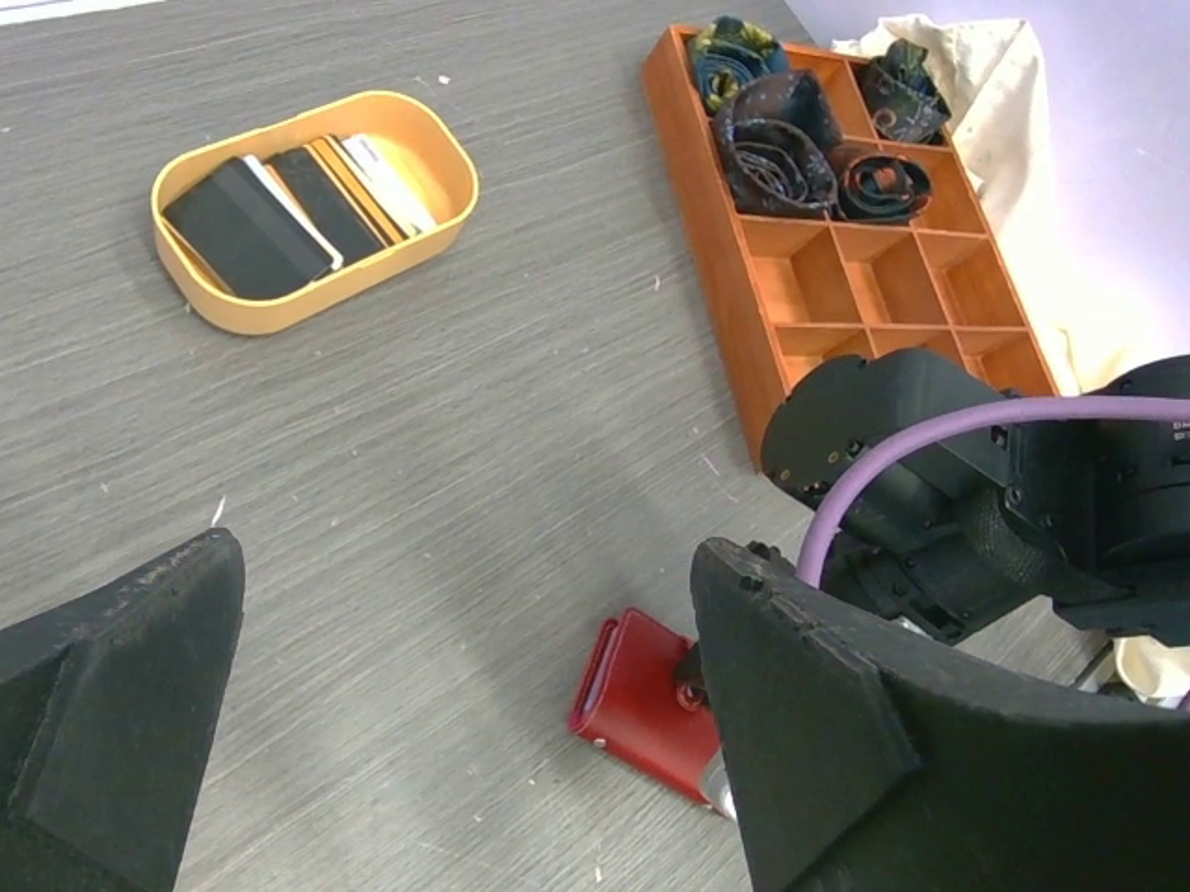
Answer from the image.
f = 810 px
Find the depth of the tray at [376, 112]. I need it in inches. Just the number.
19.8

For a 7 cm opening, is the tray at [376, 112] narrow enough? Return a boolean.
false

